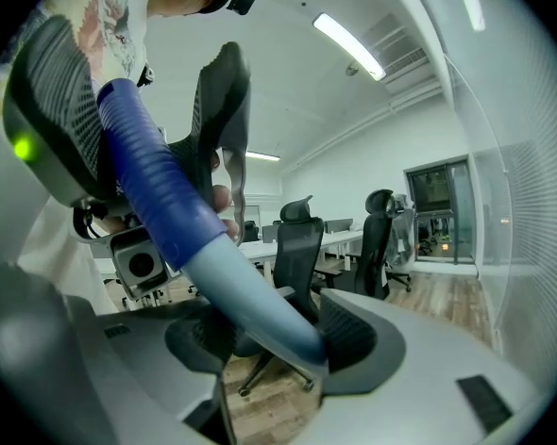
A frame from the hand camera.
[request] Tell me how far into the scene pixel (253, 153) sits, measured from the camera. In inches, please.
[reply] approximately 143.0 inches
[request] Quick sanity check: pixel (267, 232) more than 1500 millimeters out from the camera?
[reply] yes
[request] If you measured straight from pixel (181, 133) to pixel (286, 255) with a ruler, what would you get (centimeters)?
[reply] approximately 436.6 centimeters
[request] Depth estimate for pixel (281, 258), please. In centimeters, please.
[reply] approximately 118.1 centimeters
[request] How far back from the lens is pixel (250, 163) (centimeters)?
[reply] approximately 509.3 centimeters
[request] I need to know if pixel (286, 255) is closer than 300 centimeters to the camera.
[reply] yes
